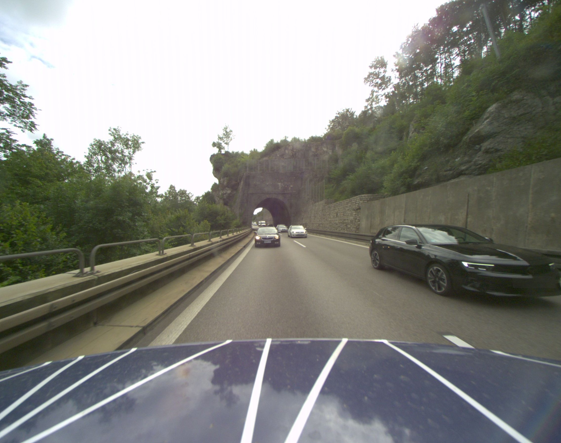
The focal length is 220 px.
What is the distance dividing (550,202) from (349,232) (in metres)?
14.8

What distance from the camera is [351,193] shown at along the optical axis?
113ft

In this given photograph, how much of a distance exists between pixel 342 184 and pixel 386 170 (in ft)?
43.4

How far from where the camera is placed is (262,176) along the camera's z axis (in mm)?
54129

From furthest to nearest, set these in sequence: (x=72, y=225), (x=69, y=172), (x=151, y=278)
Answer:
(x=69, y=172) → (x=72, y=225) → (x=151, y=278)

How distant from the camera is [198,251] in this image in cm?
755

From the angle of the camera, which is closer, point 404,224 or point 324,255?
point 324,255

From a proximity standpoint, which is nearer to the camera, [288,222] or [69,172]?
[69,172]

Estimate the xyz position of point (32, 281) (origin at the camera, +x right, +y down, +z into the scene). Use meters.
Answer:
(-9.76, 2.37, 8.34)

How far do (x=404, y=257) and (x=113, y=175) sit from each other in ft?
187

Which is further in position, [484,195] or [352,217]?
[352,217]

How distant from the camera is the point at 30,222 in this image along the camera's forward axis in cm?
926

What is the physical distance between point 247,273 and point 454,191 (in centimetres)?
900

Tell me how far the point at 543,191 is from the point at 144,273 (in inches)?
405

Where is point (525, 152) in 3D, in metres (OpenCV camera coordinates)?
(9.42, -2.64, 9.21)

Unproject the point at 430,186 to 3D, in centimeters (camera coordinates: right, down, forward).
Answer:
(933, -220, 1455)

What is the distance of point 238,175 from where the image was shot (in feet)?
187

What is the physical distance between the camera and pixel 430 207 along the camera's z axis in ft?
35.9

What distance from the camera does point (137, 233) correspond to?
13023mm

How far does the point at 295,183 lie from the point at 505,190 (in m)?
46.9

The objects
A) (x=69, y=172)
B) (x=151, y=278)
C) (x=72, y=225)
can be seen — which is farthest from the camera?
(x=69, y=172)

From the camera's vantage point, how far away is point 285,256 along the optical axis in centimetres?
1148

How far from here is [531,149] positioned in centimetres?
901
